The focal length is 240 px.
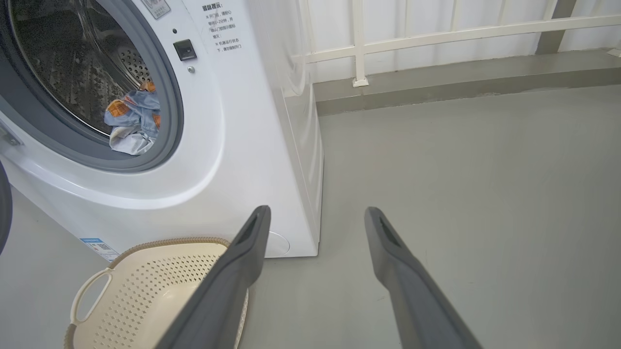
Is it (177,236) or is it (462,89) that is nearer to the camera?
(177,236)

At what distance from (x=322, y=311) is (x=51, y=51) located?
76.0cm

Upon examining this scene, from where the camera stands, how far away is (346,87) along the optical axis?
104.4cm

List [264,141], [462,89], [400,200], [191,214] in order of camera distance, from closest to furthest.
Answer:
[264,141] < [191,214] < [400,200] < [462,89]

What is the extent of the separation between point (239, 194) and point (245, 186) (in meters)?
0.02

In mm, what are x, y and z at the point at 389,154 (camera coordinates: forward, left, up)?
(766, -263, 64)

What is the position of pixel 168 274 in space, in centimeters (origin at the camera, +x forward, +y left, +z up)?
(53.1, 32.4, -22.9)

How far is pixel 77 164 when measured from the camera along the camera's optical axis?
0.41 m

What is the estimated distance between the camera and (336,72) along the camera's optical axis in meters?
1.06

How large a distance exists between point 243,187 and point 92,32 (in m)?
0.58

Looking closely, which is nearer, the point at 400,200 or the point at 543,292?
the point at 543,292

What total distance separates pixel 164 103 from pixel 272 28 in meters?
0.18

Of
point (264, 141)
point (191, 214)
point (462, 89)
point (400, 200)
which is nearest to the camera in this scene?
point (264, 141)

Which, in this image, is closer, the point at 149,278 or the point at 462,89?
the point at 149,278

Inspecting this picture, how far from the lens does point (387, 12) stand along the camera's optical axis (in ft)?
2.94

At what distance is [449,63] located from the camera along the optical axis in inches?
41.82

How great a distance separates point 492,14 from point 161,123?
1210 mm

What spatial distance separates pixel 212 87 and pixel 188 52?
0.151ft

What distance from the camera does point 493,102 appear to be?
88.3 centimetres

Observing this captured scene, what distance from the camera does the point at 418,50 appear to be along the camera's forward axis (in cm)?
103.5

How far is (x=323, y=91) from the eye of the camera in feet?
3.44

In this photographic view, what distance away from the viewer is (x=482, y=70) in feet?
3.14

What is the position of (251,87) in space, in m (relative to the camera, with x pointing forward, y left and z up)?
(0.283, 0.070, 0.105)
